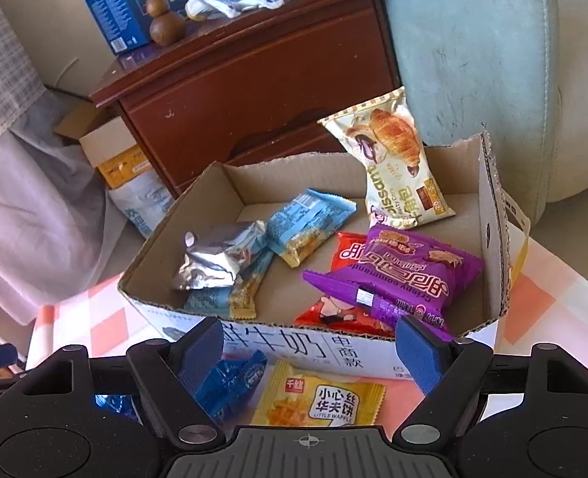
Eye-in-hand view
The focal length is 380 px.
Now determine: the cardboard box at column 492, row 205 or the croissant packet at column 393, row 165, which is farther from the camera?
The croissant packet
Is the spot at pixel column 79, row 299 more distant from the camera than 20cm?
Yes
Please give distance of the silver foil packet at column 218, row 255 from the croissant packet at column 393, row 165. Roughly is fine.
17cm
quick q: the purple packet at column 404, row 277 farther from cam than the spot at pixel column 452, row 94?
No
